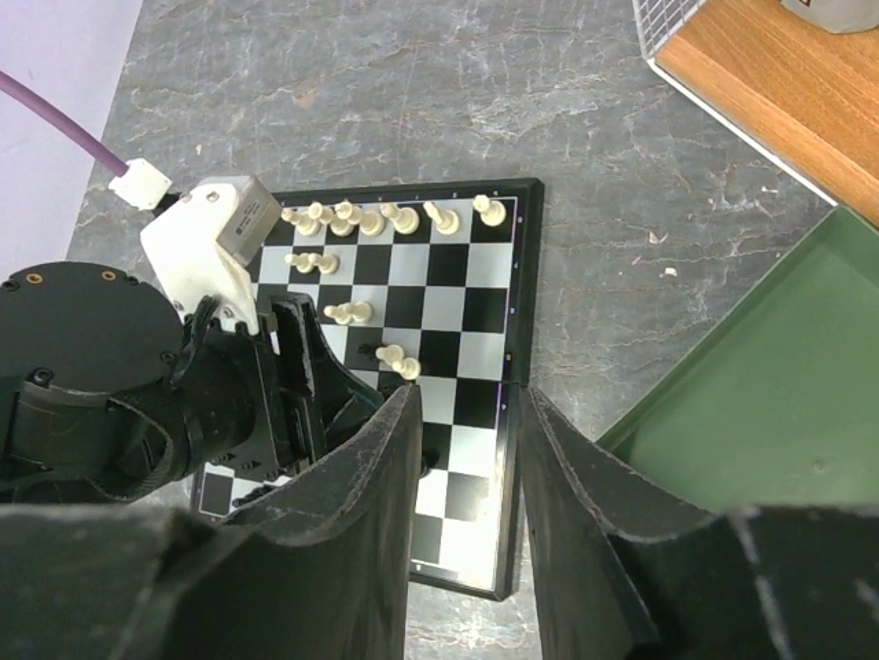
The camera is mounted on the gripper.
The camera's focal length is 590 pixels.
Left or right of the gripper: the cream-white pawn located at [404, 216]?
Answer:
Left.
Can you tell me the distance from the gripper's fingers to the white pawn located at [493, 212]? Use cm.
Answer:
27.8 centimetres.
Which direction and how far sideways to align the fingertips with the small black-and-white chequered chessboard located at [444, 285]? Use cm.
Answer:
Left 1.9 centimetres.
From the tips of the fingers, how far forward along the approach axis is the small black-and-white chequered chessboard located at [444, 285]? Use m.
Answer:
0.214 metres.
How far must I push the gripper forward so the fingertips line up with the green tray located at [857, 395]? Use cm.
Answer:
10.0 centimetres.
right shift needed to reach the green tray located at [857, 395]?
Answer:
Yes.
